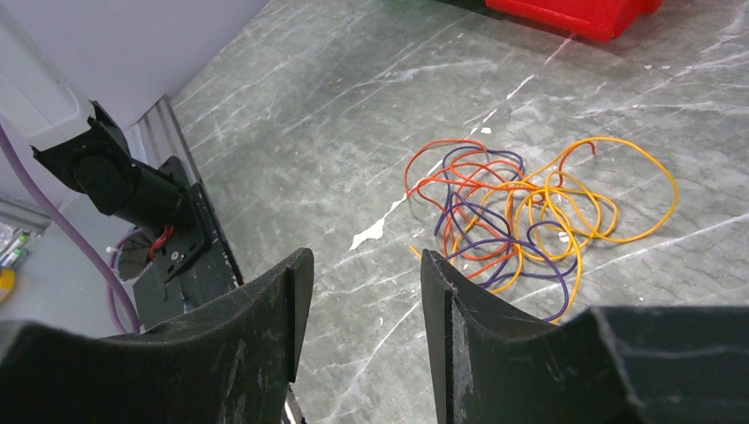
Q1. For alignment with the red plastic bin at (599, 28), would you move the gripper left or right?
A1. right

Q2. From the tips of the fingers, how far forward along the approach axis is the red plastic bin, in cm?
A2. around 19.6 cm

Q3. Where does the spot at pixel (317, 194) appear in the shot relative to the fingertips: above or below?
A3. above

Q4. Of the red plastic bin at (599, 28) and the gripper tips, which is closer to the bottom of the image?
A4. the gripper tips

